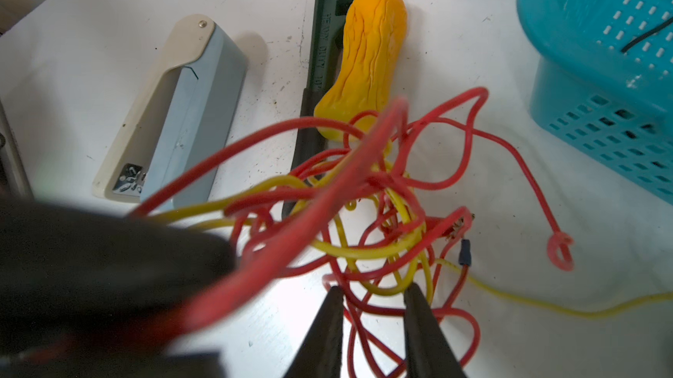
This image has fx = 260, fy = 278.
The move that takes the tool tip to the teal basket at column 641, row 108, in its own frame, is 8.6 centimetres right, 6.2 centimetres up and 1.7 centimetres forward.
